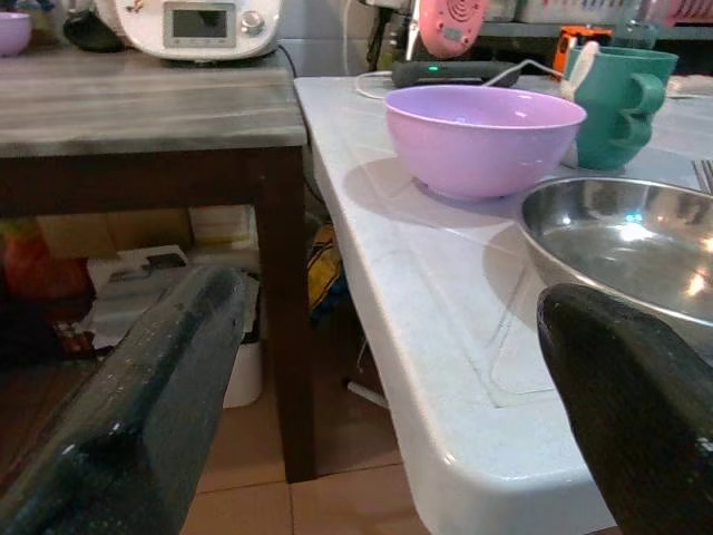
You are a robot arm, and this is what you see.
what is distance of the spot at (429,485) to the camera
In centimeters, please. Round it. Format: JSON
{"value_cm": 16}
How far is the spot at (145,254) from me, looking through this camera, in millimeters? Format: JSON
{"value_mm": 948}
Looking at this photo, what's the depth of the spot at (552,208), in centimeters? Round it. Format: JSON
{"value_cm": 27}
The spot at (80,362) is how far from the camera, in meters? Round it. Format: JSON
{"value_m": 1.10}
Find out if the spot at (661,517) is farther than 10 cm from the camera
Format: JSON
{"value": false}
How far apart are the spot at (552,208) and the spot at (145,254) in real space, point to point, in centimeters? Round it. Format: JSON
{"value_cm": 88}
